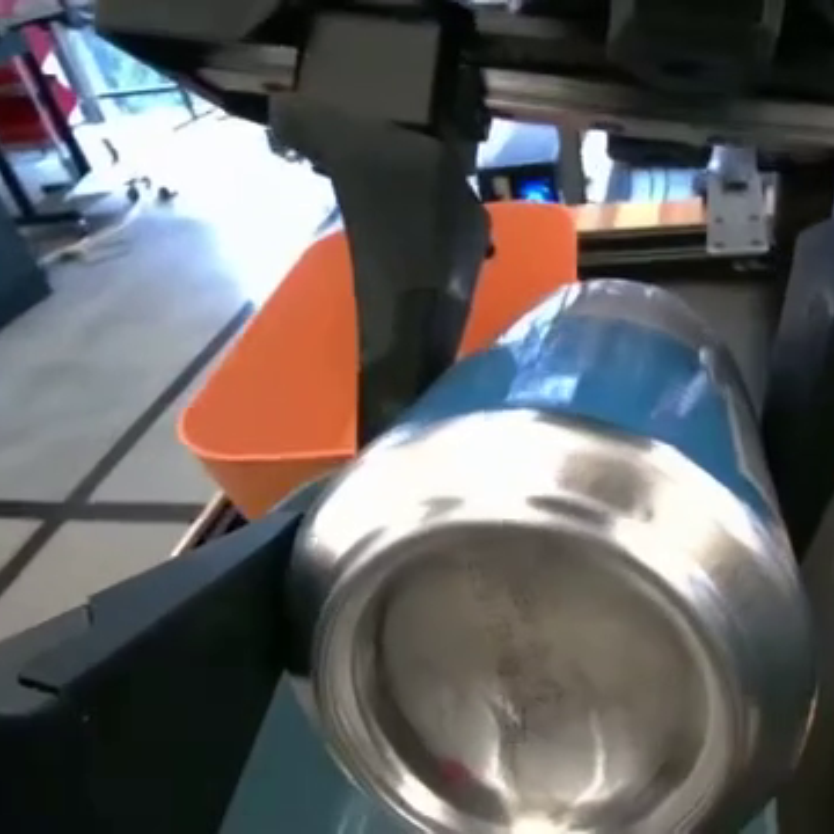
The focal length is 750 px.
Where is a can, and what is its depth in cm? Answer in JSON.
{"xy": [552, 622], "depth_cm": 8.2}
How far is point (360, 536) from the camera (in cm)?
8.2
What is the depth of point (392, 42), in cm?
11.1
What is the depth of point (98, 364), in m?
2.60
